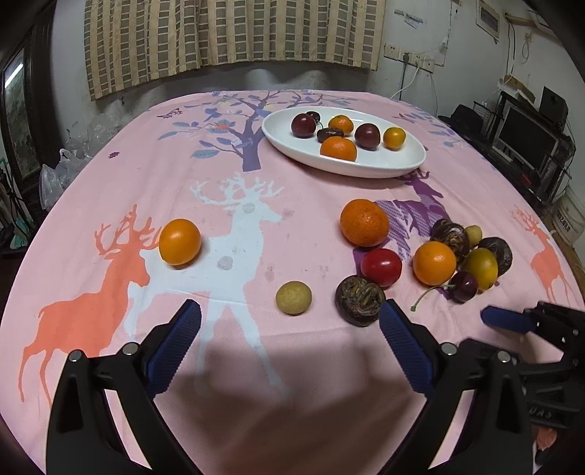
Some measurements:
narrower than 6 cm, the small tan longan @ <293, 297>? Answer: yes
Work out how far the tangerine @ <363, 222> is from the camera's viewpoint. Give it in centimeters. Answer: about 17.2 cm
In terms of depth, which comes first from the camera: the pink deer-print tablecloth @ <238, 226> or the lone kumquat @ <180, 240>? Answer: the lone kumquat
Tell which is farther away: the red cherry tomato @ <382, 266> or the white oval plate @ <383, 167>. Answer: the white oval plate
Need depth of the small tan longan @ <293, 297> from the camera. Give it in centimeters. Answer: about 14.2 cm
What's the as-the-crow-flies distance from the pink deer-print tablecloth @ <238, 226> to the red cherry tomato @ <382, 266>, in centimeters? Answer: about 12.9 cm
